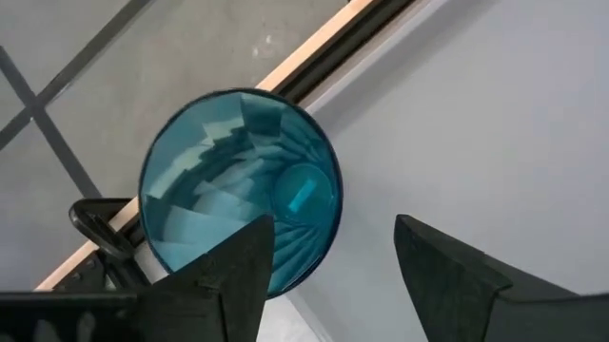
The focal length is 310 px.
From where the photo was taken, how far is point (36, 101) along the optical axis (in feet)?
4.633

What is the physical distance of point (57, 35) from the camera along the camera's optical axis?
4.546 feet

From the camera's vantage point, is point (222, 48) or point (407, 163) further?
point (222, 48)

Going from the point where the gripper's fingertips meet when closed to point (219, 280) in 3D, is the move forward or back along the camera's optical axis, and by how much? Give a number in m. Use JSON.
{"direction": "back", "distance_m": 0.048}

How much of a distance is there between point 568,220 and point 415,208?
0.106 meters

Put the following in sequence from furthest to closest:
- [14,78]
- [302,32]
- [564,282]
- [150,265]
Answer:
1. [14,78]
2. [302,32]
3. [150,265]
4. [564,282]

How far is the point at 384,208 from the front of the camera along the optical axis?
0.816 ft

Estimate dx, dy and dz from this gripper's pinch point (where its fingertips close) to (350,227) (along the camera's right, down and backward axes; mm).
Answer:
(26, 25, -144)

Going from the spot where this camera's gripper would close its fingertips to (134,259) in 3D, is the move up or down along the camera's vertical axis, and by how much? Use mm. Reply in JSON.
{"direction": "down", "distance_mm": 64}

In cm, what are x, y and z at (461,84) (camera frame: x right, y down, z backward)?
(12.0, -7.0, -23.8)

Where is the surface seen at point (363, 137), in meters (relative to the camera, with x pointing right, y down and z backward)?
(0.047, -0.030, -0.254)

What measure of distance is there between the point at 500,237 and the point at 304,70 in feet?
0.657

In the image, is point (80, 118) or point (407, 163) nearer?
point (407, 163)

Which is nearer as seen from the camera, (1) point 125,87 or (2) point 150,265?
(2) point 150,265

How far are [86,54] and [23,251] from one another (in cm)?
94.9

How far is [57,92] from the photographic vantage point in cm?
138.3

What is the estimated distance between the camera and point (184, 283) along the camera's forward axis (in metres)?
0.060

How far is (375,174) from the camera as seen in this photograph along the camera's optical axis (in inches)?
9.88

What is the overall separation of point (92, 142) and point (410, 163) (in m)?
1.495

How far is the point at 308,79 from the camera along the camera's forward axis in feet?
0.827

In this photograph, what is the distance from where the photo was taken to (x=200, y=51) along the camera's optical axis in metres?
1.220

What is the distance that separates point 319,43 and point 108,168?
137.3 cm

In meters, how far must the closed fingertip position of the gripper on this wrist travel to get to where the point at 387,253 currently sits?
0.155

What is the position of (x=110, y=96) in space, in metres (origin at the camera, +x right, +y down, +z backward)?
(-0.845, -0.335, -1.315)

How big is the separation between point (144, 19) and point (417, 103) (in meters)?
1.420

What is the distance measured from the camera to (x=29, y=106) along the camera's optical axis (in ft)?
4.666

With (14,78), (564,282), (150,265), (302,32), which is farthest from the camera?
(14,78)
